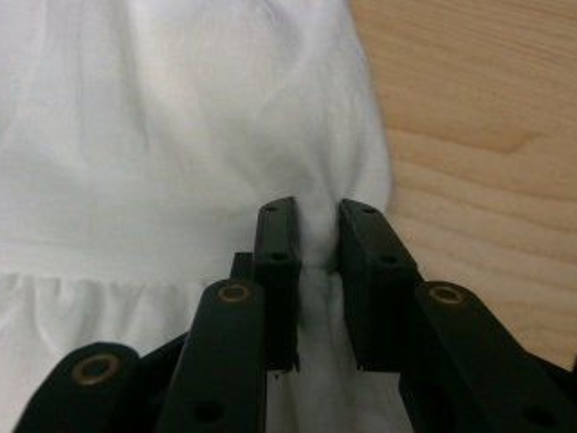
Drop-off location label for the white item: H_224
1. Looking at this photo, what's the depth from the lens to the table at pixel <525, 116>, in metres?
Its depth is about 0.144 metres.
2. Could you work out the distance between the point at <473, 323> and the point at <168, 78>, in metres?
I'd say 0.118 metres.
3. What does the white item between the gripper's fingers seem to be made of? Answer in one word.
Fabric
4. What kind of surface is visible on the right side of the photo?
It is a light brown surface with a wood grain pattern.
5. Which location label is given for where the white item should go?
The white item should go to H_224.
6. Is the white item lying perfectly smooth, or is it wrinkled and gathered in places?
Wrinkled and gathered in places
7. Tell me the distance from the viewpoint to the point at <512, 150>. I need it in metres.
That's 0.138 metres.
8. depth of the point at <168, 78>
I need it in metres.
That's 0.132 metres.
